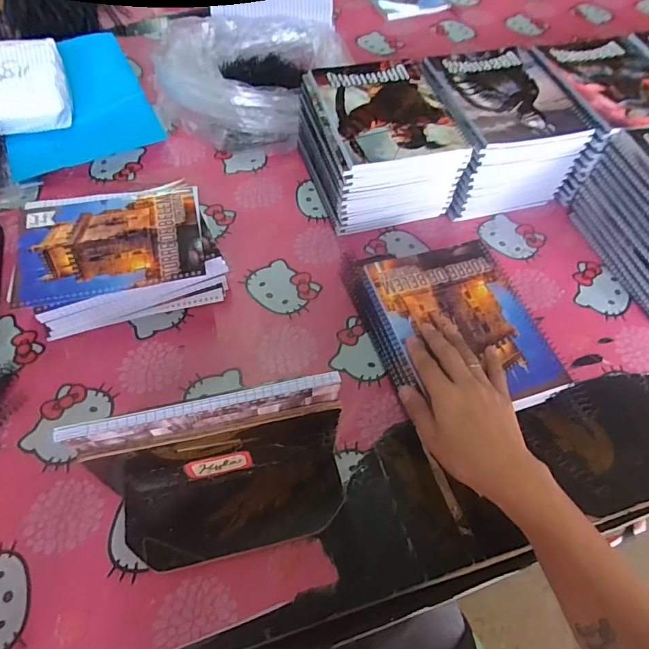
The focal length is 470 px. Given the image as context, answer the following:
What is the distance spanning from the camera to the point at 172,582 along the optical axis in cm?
39.7

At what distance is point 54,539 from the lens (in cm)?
41.4

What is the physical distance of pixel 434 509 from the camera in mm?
440

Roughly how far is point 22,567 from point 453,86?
0.719m

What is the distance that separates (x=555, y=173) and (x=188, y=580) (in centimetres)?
65.6

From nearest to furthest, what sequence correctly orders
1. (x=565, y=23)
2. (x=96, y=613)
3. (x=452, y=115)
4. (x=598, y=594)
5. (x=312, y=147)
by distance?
(x=598, y=594), (x=96, y=613), (x=452, y=115), (x=312, y=147), (x=565, y=23)

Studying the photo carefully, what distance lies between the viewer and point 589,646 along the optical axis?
0.355 m

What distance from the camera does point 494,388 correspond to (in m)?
0.427

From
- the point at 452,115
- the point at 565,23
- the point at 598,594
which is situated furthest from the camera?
the point at 565,23

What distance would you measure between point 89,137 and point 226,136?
0.218 meters

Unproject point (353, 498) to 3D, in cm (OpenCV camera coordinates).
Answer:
(2.8, 16.7, 44.4)

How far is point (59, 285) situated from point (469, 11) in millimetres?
1019

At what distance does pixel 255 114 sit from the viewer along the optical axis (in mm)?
679

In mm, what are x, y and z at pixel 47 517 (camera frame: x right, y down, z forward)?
(-254, 177, 425)

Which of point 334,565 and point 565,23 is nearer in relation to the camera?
point 334,565

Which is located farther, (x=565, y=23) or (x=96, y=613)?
(x=565, y=23)

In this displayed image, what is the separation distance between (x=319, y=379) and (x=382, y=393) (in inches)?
7.13

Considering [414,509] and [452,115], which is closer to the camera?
[414,509]

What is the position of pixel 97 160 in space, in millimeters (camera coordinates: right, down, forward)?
(-336, -242, 700)

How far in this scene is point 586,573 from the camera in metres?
0.346

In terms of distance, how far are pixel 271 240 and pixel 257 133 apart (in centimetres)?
18.6

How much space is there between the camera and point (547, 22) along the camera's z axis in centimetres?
100.1

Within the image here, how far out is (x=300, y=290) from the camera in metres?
0.578
